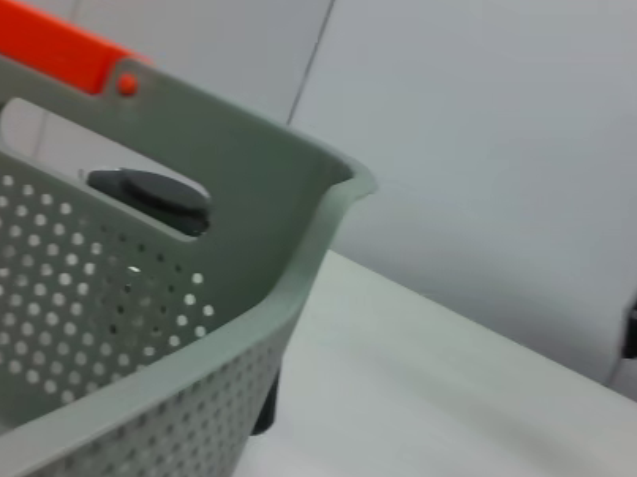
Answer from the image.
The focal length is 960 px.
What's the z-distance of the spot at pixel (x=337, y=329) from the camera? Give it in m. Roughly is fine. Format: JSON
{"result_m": 0.75}

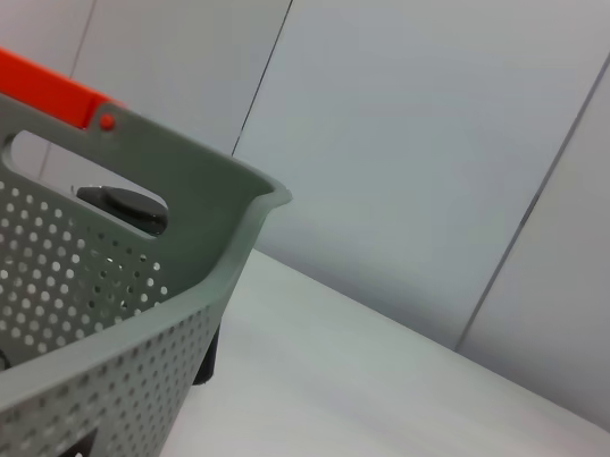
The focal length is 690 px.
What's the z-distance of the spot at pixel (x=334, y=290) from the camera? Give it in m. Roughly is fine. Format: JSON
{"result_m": 0.89}

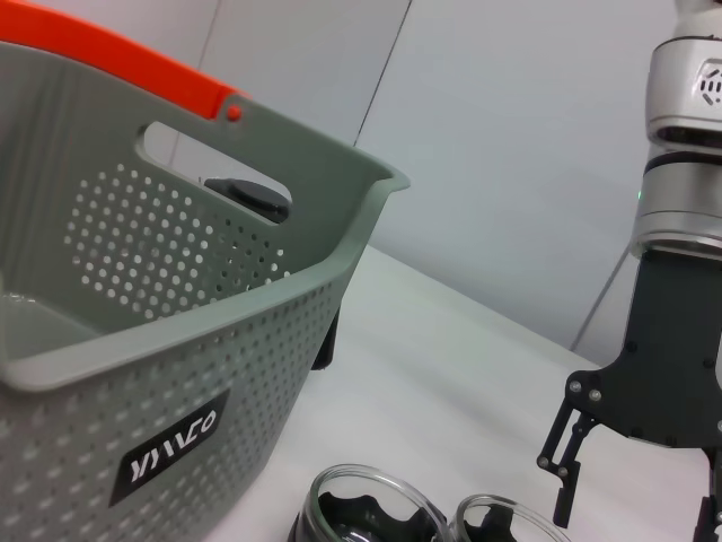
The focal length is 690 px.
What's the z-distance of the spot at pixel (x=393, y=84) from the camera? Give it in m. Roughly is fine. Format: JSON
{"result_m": 0.90}

